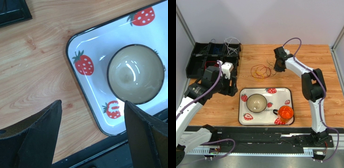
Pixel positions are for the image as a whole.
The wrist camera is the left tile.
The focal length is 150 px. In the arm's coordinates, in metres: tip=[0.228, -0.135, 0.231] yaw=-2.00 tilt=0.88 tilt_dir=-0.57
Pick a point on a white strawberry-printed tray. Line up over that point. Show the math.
White strawberry-printed tray: pixel (96, 45)
Where the gripper would land: (78, 92)
Offset right in the picture ~ 0.043 m
Offset up in the picture ~ 0.114 m
Picture right, in the arm's axes = (cos(yaw), sin(yaw)) = (cos(-2.00), sin(-2.00)) = (-0.416, -0.909)
Picture up, in the arm's axes = (-sin(yaw), cos(yaw)) = (0.909, -0.416)
Move = offset right * picture right + offset up * picture up = 0.043 * (-0.416, -0.909) + 0.114 * (0.909, -0.416) = (0.086, -0.087) m
New position = tip + move = (0.228, -0.135) + (0.086, -0.087) = (0.314, -0.222) m
Length of the move = sqrt(0.086**2 + (-0.087)**2) = 0.122 m
Lined up before moving (within 0.02 m)? 0.122 >= 0.02, so no
